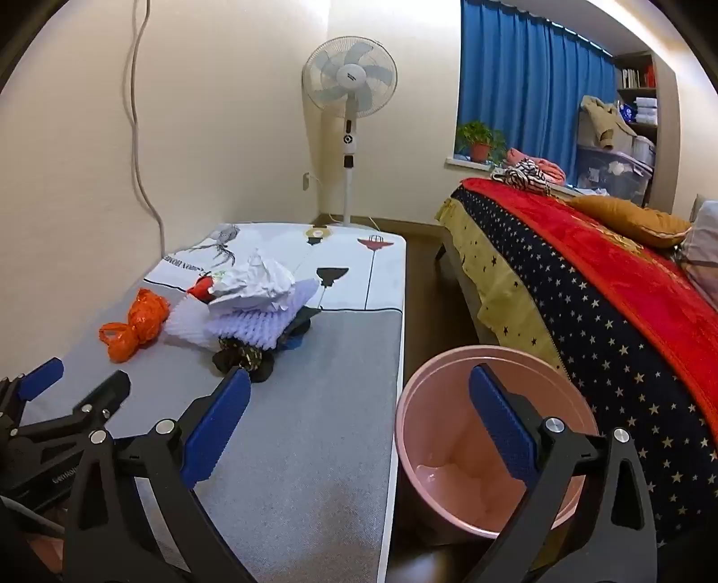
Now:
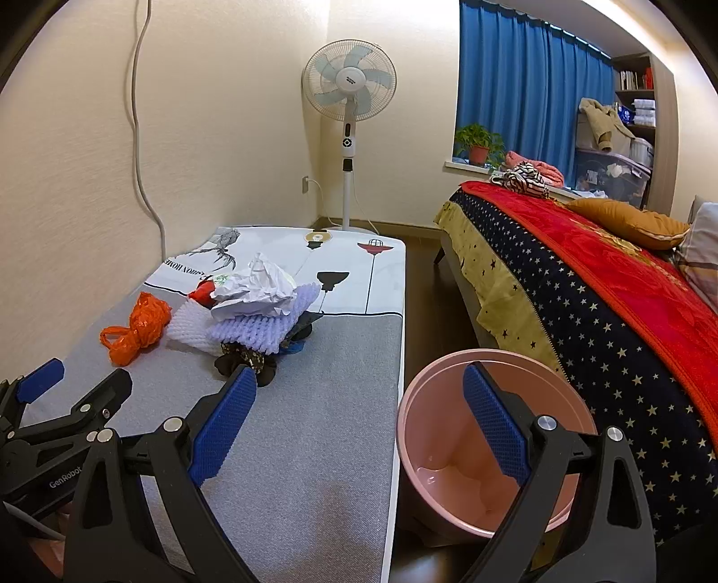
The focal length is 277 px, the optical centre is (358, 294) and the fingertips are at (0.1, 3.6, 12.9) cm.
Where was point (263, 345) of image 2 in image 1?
[260, 340]
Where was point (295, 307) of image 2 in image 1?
[293, 302]
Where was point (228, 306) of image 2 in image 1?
[225, 301]
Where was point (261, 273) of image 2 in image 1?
[259, 268]
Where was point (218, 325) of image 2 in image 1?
[216, 320]
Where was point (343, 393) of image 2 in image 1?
[341, 390]
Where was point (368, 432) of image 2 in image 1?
[366, 429]
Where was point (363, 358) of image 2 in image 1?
[361, 354]
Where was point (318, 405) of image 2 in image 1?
[316, 401]
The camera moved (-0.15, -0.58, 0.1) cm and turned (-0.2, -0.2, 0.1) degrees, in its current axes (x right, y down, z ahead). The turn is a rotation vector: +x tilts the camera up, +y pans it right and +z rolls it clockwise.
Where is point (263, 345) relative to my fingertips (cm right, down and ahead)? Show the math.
Same point in image 1: (260, 340)
Lens distortion: small
Without the rotation = (260, 340) rotated by (0.2, 0.2, -0.1) degrees = (261, 339)
Disparity in y = 339 - 345 = -6 px, too small to triangulate
Depth ≈ 23.9 cm
Right of the camera ≈ -8.7 cm
Down from the camera ≈ 4.6 cm
From the fingertips = (right, down, depth) - fingertips = (-8.7, 4.6, 23.9) - (0.1, 3.6, 12.9) = (-8.8, 1.0, 11.0) cm
If I closed now, would that point be between the fingertips? no
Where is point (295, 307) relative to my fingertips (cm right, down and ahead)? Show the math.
Same point in image 1: (293, 302)
Lens distortion: small
Without the rotation = (293, 302) rotated by (0.2, 0.2, -0.1) degrees = (294, 301)
Disparity in y = 301 - 307 = -6 px, too small to triangulate
Depth ≈ 29.1 cm
Right of the camera ≈ -6.9 cm
Down from the camera ≈ 1.4 cm
From the fingertips = (right, down, depth) - fingertips = (-6.9, 1.4, 29.1) - (0.1, 3.6, 12.9) = (-7.0, -2.2, 16.2) cm
If I closed now, would that point be between the fingertips? no
